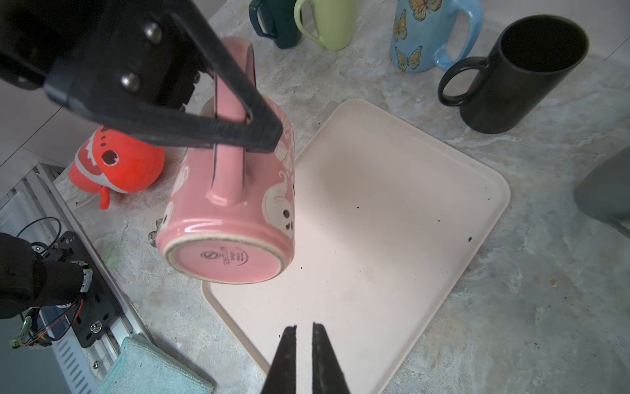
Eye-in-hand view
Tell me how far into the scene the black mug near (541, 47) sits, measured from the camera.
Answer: around 26.7 centimetres
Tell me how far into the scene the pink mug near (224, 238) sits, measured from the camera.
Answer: around 11.0 centimetres
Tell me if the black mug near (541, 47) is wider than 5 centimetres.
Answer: yes
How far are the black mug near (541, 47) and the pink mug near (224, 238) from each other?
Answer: around 41.2 centimetres
